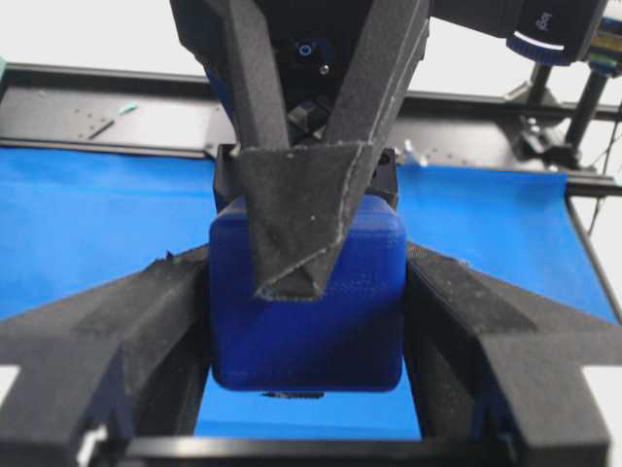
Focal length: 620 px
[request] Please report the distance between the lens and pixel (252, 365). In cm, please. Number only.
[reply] 14.6
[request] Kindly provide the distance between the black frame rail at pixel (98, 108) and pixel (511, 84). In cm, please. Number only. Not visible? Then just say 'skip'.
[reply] 56.4
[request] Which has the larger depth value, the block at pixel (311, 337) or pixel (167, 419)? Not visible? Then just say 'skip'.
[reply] block at pixel (311, 337)
